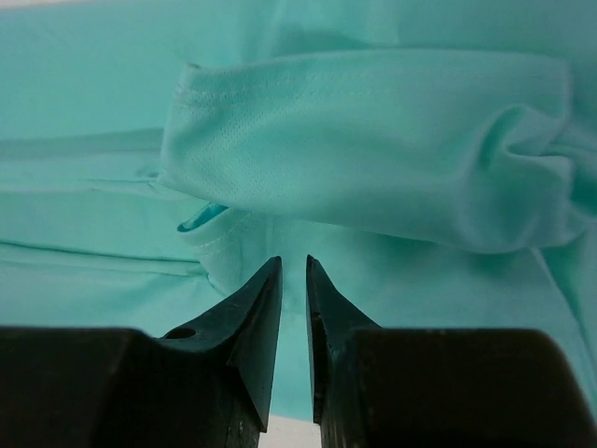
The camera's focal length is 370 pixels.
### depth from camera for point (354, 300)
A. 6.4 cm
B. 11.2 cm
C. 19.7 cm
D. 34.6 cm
C

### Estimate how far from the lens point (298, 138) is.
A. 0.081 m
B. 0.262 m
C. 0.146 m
C

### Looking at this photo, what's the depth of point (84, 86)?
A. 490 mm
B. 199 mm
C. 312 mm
B

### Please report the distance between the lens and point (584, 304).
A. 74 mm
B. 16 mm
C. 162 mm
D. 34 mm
C

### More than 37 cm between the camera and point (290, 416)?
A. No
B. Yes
A

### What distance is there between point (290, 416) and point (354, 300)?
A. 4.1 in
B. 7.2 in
A

